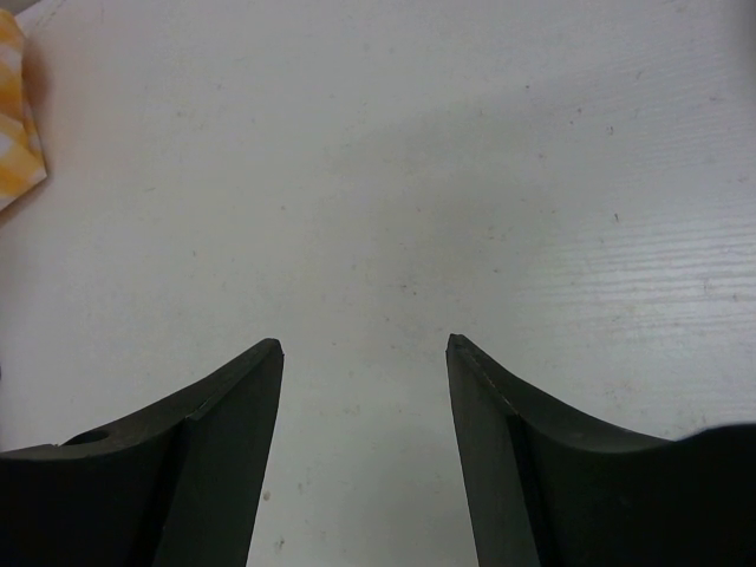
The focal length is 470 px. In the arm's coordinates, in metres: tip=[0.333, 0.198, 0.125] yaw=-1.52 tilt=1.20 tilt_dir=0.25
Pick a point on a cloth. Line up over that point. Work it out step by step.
Cloth: pixel (21, 164)
Going straight down, the gripper lands at: (456, 371)
Gap right in the picture: about -0.384 m
Gap up in the picture: about 0.203 m
Picture right, in the arm's axes = (cos(yaw), sin(yaw)) = (cos(-1.52), sin(-1.52)) = (0.051, -0.999)
Picture up, in the arm's axes = (-sin(yaw), cos(yaw)) = (0.999, 0.051)
Move = gap right * picture right + gap up * picture up = -0.384 * (0.051, -0.999) + 0.203 * (0.999, 0.051) = (0.183, 0.394) m
Target = tip + move = (0.333, 0.198) + (0.183, 0.394) = (0.516, 0.592) m
Distance to move = sqrt(0.183^2 + 0.394^2) = 0.434 m
Already lined up (within 0.02 m)? 0.434 >= 0.02, so no
